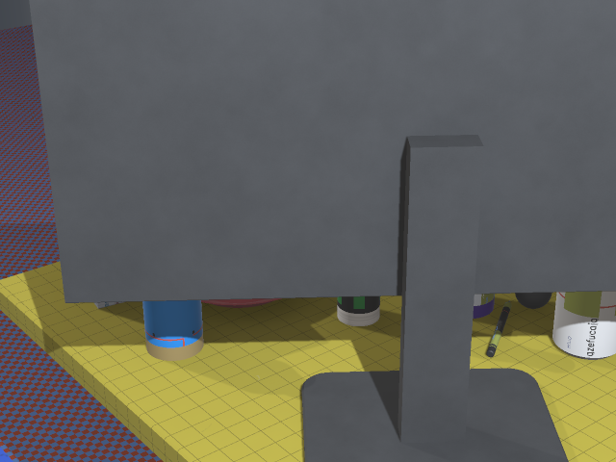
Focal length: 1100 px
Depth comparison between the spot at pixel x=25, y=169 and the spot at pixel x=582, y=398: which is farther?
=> The spot at pixel x=25, y=169
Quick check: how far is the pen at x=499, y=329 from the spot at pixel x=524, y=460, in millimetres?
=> 217 mm
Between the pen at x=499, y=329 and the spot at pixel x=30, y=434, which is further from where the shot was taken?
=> The spot at pixel x=30, y=434
